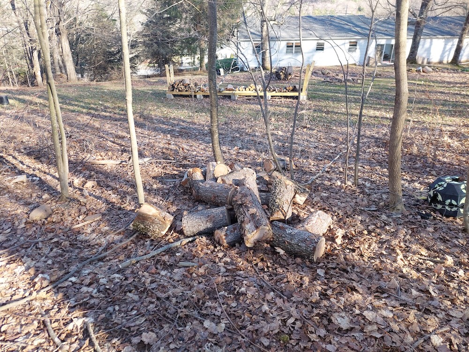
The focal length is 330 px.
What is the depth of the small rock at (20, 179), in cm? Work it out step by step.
Endpoints: (12, 180), (26, 179)
Physical size ≈ 18.3 cm
Apparent size = √((26 - 12)² + (180 - 179)²) = 14 px
Distance = focal length · physical size / apparent size = 330 · 18.3 / 14 = 431.4 cm
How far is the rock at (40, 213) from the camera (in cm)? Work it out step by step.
Endpoints: (29, 219), (51, 208)
Physical size ≈ 23.7 cm
Apparent size = √((51 - 29)² + (219 - 208)²) = 25 px
Distance = focal length · physical size / apparent size = 330 · 23.7 / 25 = 312.8 cm
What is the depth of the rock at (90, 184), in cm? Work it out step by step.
Endpoints: (83, 185), (96, 184)
Physical size ≈ 15.0 cm
Apparent size = √((96 - 83)² + (185 - 184)²) = 13 px
Distance = focal length · physical size / apparent size = 330 · 15.0 / 13 = 380.8 cm
